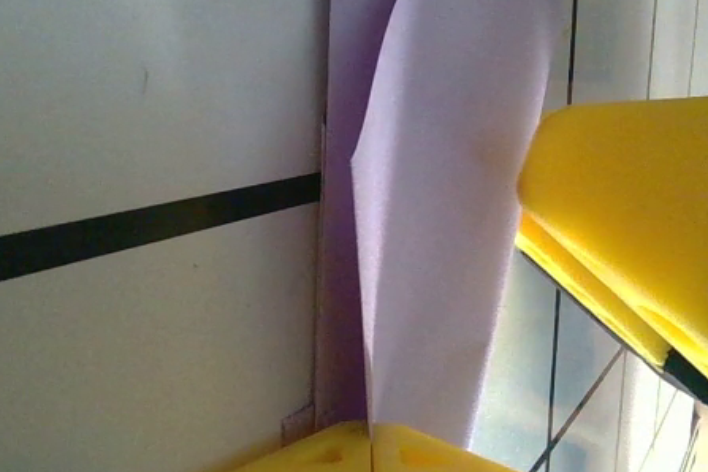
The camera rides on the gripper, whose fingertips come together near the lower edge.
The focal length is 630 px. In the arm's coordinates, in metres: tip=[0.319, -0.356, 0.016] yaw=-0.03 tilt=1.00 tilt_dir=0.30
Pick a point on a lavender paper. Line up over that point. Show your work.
Lavender paper: pixel (444, 160)
Where the gripper would land: (323, 440)
Gap right in the picture ~ 0.022 m
Gap up in the picture ~ 0.043 m
Picture right, in the arm's axes = (cos(yaw), sin(yaw)) = (cos(-0.03), sin(-0.03)) = (1.000, -0.030)
Picture up, in the arm's axes = (-sin(yaw), cos(yaw)) = (0.030, 1.000)
Move = gap right * picture right + gap up * picture up = 0.022 * (1.000, -0.030) + 0.043 * (0.030, 1.000) = (0.023, 0.042) m
Target = tip + move = (0.319, -0.356) + (0.023, 0.042) = (0.342, -0.314) m
Length of the move = sqrt(0.023**2 + 0.042**2) = 0.048 m
Lined up to begin with (within 0.02 m)? 0.048 >= 0.02, so no
